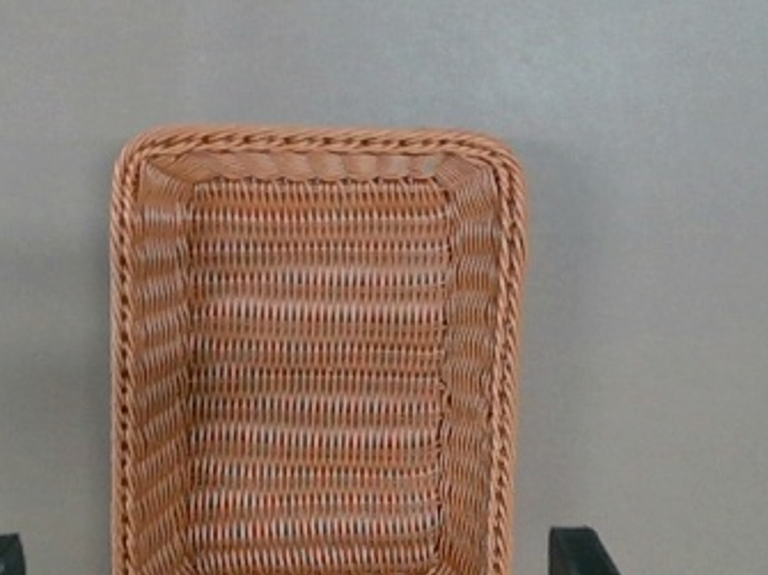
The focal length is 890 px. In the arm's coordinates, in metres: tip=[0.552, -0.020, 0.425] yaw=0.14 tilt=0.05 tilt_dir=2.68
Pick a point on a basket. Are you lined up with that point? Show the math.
Basket: pixel (319, 278)
Where the gripper would land: (353, 259)
Error right in the picture ≈ -0.023 m
Error up in the picture ≈ -0.012 m
Picture right, in the arm's axes = (cos(yaw), sin(yaw)) = (cos(0.14), sin(0.14)) = (0.990, 0.140)
Picture up, in the arm's axes = (-sin(yaw), cos(yaw)) = (-0.140, 0.990)
Move = error right × picture right + error up × picture up = -0.023 × (0.990, 0.140) + (-0.012) × (-0.140, 0.990) = (-0.021, -0.015) m
Target = tip + move = (0.552, -0.020) + (-0.021, -0.015) = (0.531, -0.035) m
Length of the move = √((-0.021)² + (-0.015)²) = 0.026 m
Lined up (within 0.02 m)? 0.026 ≥ 0.02, so no
